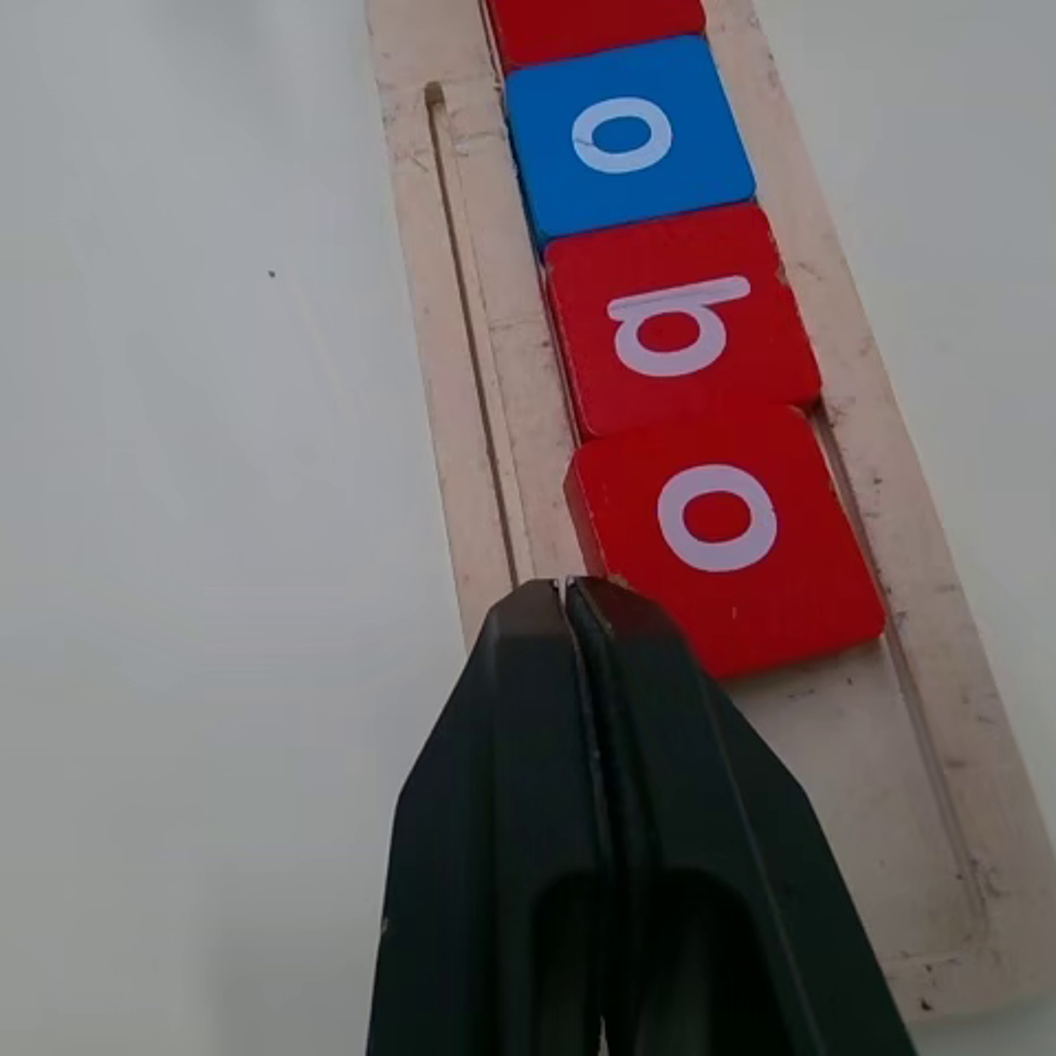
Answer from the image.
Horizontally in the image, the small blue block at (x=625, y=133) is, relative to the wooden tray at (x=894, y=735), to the left.
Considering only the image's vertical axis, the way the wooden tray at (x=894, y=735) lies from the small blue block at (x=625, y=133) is down.
